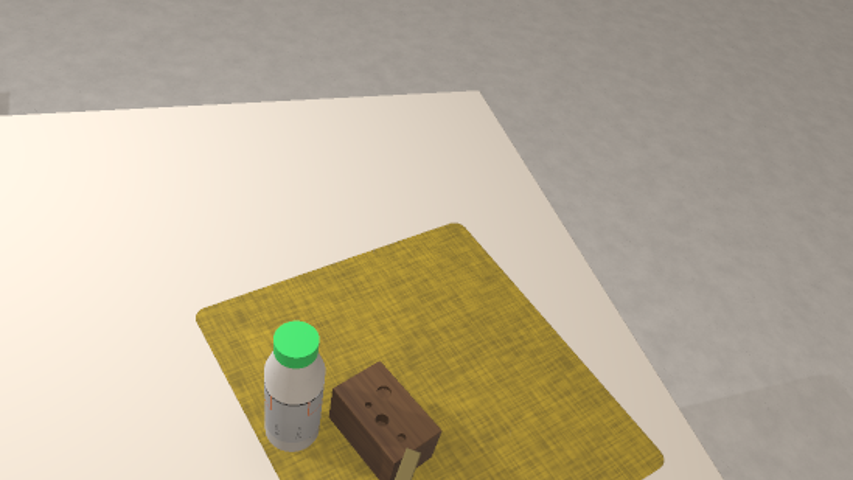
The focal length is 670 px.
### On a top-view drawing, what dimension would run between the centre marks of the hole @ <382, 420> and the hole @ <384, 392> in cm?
2.5

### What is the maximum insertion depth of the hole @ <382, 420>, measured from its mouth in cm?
1.1

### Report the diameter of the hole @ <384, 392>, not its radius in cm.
1.2

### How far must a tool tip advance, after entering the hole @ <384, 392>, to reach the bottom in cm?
0.4

